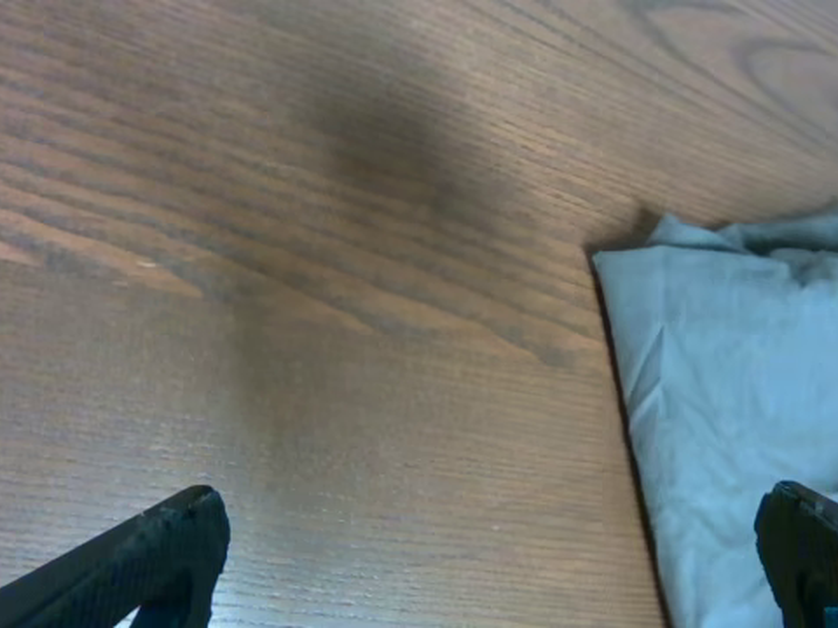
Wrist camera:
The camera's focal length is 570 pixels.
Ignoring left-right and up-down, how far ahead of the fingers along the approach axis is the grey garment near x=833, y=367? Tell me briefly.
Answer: Roughly 9.4 in ahead of the tips.
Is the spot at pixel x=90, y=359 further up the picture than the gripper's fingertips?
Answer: Yes.
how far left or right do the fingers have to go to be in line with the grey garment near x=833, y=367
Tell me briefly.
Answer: Looks like 8.5 in to the right.
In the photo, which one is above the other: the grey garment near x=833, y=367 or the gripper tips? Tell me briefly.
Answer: In the photo, the grey garment near x=833, y=367 is above the gripper tips.
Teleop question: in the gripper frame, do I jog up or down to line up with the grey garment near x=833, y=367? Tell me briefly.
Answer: You'd move down.
